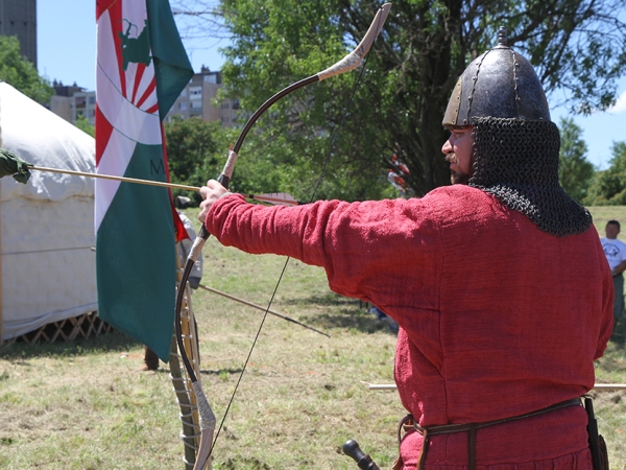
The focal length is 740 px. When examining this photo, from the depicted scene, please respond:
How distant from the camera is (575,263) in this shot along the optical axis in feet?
6.31

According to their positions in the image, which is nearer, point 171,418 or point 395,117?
point 171,418

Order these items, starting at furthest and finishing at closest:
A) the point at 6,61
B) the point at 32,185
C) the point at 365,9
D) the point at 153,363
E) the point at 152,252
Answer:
the point at 6,61 > the point at 365,9 > the point at 32,185 > the point at 153,363 > the point at 152,252

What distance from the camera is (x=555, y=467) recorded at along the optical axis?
1.91m

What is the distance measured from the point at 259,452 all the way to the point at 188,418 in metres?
1.63

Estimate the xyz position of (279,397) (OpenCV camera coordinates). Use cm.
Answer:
(-29, 138, 626)

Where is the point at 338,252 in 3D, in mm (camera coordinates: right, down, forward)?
(64, 43, 1843)

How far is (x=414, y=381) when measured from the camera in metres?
1.95

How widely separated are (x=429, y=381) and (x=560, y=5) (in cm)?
980

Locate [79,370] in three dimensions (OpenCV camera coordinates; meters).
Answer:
(-2.35, 1.36, 7.40)

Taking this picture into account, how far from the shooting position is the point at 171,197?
139 inches

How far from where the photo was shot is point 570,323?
6.23 feet

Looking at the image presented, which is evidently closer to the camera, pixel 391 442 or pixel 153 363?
pixel 391 442

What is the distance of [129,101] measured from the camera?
348 cm

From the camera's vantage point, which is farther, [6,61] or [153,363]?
[6,61]

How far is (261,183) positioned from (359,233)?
27276mm

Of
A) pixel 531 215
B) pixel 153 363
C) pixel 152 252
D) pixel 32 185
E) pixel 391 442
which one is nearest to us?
pixel 531 215

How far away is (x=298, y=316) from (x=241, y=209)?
9.50m

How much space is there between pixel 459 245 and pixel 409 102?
9.54 meters

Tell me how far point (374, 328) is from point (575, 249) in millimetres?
8476

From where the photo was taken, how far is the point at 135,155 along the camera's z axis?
3474 millimetres

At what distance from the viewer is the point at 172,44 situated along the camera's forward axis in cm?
364

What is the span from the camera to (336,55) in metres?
9.71
